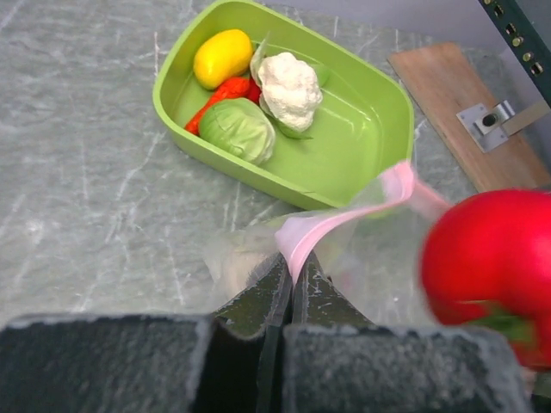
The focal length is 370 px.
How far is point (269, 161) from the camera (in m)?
0.551
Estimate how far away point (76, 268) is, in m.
0.406
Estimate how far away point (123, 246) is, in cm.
43.4
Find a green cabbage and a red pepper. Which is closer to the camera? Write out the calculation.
Green cabbage: at (237, 128), depth ≈ 44.9 cm
Red pepper: at (530, 273), depth ≈ 13.0 cm
Comparison: 13.0 < 44.9
Closer: red pepper
